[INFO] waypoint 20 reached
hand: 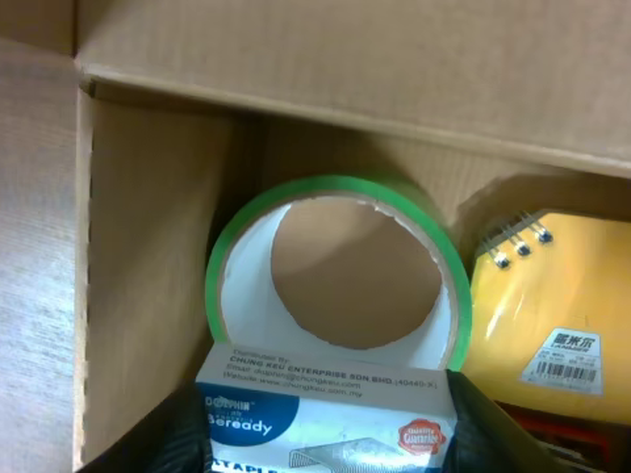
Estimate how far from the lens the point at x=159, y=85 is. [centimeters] 8.3 cm
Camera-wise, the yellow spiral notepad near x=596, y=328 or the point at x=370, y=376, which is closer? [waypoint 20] the point at x=370, y=376
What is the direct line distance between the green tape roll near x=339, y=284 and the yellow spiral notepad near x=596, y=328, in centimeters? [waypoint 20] 9.9 cm
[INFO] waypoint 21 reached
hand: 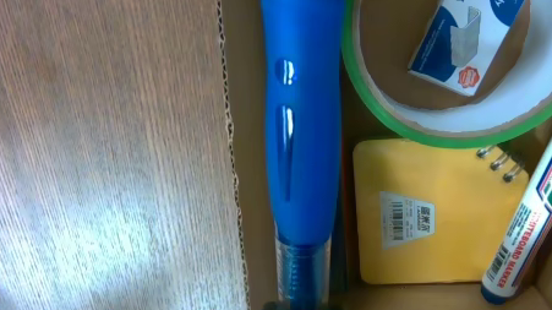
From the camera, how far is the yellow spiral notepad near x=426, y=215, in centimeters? 18.8 cm
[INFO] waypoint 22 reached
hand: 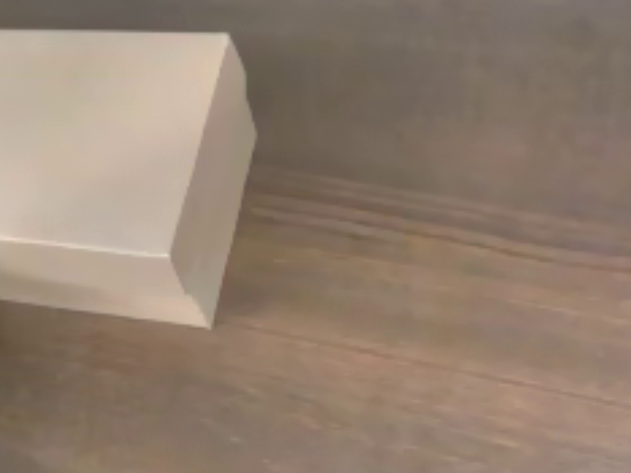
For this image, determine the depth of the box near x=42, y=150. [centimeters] 44.5 cm
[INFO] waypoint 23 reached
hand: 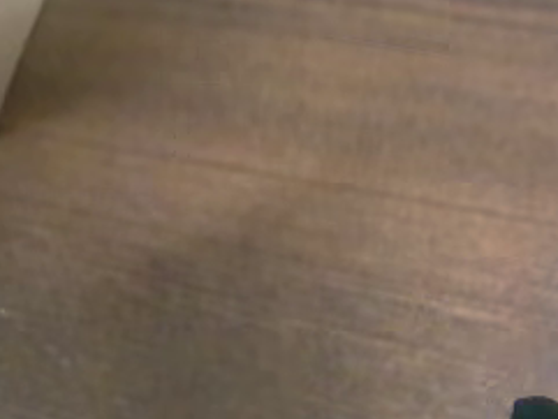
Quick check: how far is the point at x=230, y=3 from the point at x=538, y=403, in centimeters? 20.9 cm
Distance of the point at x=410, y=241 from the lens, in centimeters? 23.0 cm
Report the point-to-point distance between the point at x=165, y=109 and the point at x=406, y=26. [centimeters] 8.8 cm
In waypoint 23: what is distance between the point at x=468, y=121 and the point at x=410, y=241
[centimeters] 4.6 cm
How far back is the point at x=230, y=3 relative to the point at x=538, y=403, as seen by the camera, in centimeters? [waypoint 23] 17.7 cm
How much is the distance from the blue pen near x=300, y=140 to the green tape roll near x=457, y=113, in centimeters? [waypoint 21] 11.4 cm
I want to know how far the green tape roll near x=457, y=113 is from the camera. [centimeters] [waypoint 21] 15.8 cm
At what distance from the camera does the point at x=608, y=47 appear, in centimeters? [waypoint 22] 56.3 cm
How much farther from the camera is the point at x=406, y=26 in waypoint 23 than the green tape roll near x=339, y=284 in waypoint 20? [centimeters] 8.4 cm
